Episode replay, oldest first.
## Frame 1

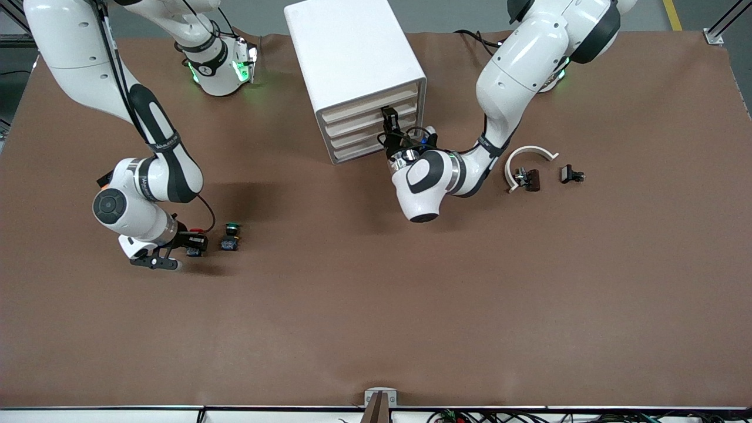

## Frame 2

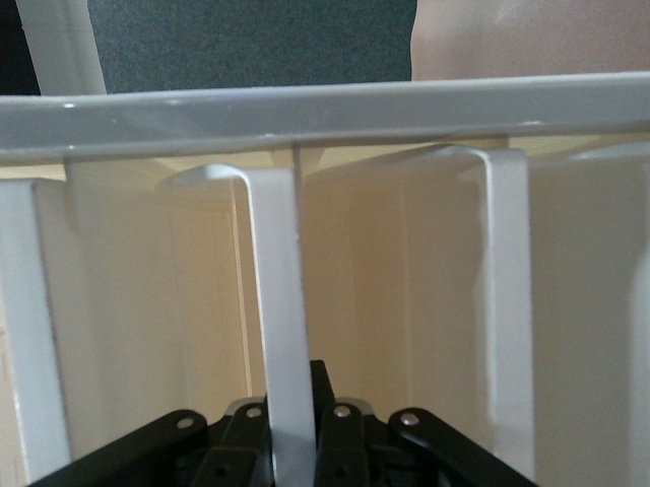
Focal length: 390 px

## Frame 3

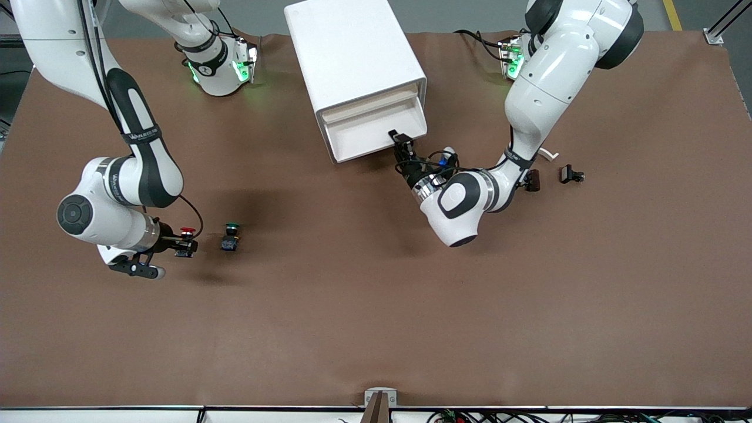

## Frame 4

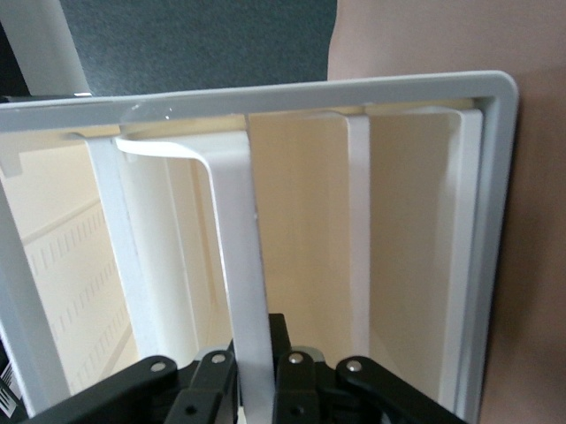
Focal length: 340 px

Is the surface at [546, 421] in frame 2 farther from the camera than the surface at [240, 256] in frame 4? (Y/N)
Y
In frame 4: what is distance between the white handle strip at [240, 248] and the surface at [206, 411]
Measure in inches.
2.0
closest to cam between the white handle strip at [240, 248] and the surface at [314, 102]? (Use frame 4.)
white handle strip at [240, 248]
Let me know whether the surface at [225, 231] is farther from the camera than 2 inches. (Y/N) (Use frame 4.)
Y
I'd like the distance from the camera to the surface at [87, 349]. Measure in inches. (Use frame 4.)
9.9
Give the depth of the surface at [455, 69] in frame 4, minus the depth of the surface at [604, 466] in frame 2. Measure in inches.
1.9
